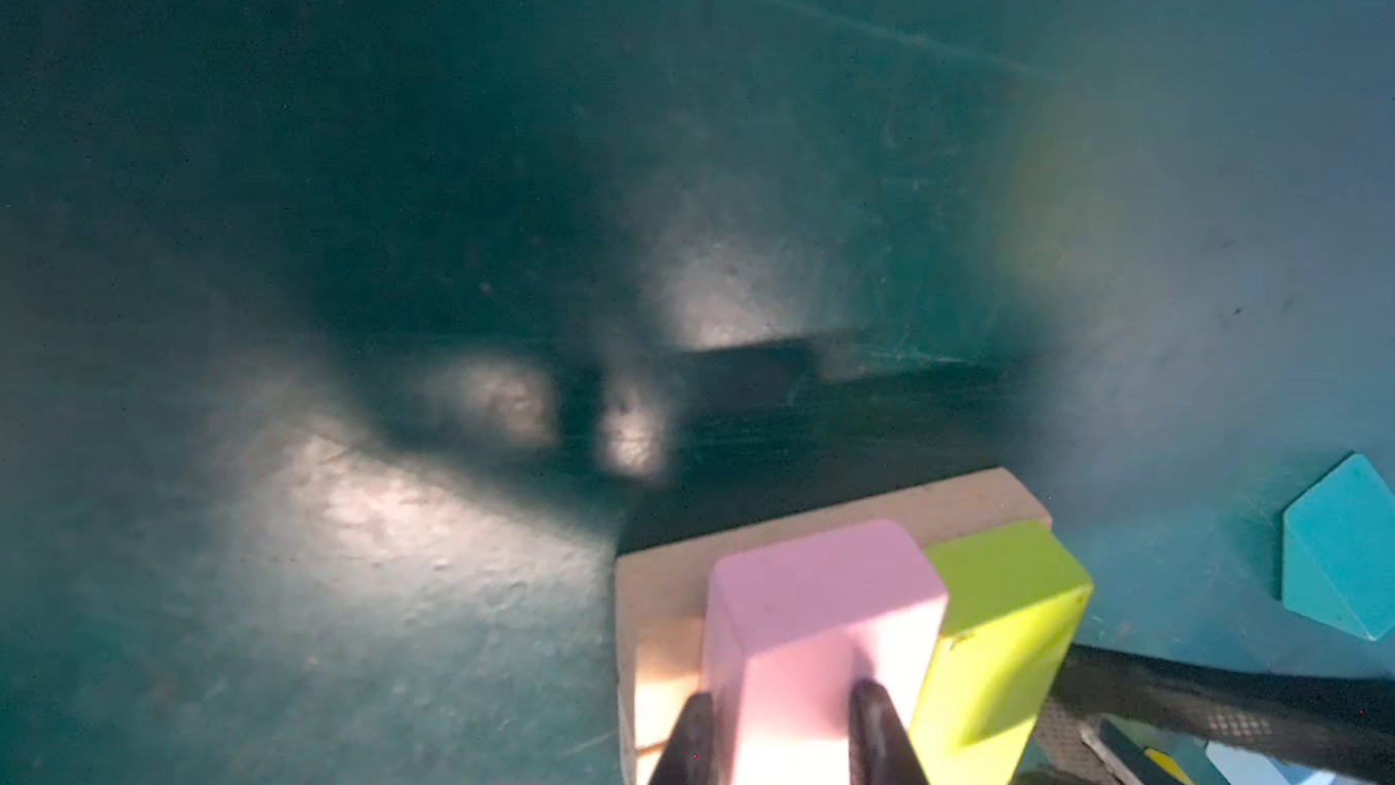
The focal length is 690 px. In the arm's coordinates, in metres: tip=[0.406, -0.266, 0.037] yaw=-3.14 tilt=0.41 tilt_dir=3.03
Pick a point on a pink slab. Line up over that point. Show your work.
Pink slab: at (828, 608)
Spot straight below the gripper: (776, 730)
Offset right in the picture ≈ 0.006 m
Offset up in the picture ≈ 0.021 m
Picture right, in the arm's axes = (cos(yaw), sin(yaw)) = (cos(-3.14), sin(-3.14)) = (-1.000, -0.002)
Picture up, in the arm's axes = (-sin(yaw), cos(yaw)) = (0.002, -1.000)
Move = offset right × picture right + offset up × picture up = 0.006 × (-1.000, -0.002) + 0.021 × (0.002, -1.000) = (-0.006, -0.021) m
New position = tip + move = (0.406, -0.266) + (-0.006, -0.021) = (0.400, -0.287) m
Distance to move = √((-0.006)² + (-0.021)²) = 0.022 m
Already lined up (within 0.02 m)? 0.022 ≥ 0.02, so no
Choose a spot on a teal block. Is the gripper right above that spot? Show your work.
Teal block: at (1360, 561)
Spot straight below the gripper: (776, 730)
Offset right in the picture ≈ 0.187 m
Offset up in the picture ≈ -0.058 m (measured in the arm's xy plane; from this camera angle, the point appears above the landing spot)
Picture right, in the arm's axes = (cos(yaw), sin(yaw)) = (cos(-3.14), sin(-3.14)) = (-1.000, -0.002)
Picture up, in the arm's axes = (-sin(yaw), cos(yaw)) = (0.002, -1.000)
Move = offset right × picture right + offset up × picture up = 0.187 × (-1.000, -0.002) + (-0.058) × (0.002, -1.000) = (-0.187, 0.058) m
New position = tip + move = (0.406, -0.266) + (-0.187, 0.058) = (0.219, -0.208) m
Distance to move = √((-0.187)² + 0.058²) = 0.196 m
Lined up (within 0.02 m)? 0.196 ≥ 0.02, so no
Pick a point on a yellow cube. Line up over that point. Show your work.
Yellow cube: at (1018, 586)
Spot straight below the gripper: (776, 730)
Offset right in the picture ≈ 0.040 m
Offset up in the picture ≈ 0.008 m
Picture right, in the arm's axes = (cos(yaw), sin(yaw)) = (cos(-3.14), sin(-3.14)) = (-1.000, -0.002)
Picture up, in the arm's axes = (-sin(yaw), cos(yaw)) = (0.002, -1.000)
Move = offset right × picture right + offset up × picture up = 0.040 × (-1.000, -0.002) + 0.008 × (0.002, -1.000) = (-0.040, -0.008) m
New position = tip + move = (0.406, -0.266) + (-0.040, -0.008) = (0.366, -0.274) m
Distance to move = √((-0.040)² + (-0.008)²) = 0.041 m
Already lined up (within 0.02 m)? 0.041 ≥ 0.02, so no
